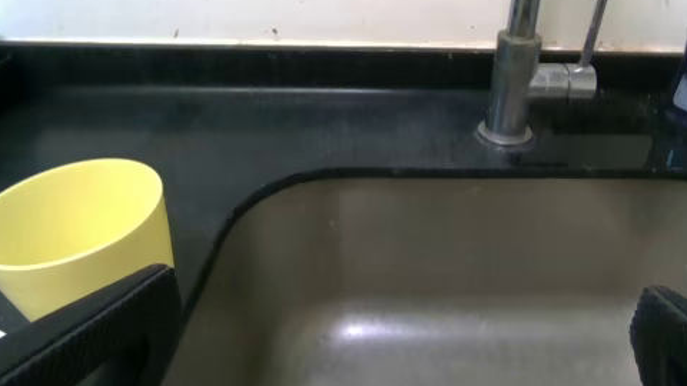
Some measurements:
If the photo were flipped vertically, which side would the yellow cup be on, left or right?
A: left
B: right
A

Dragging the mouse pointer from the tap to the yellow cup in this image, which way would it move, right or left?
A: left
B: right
A

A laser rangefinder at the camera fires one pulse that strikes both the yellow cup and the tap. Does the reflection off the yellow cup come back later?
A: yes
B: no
B

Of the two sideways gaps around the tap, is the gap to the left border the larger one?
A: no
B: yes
B

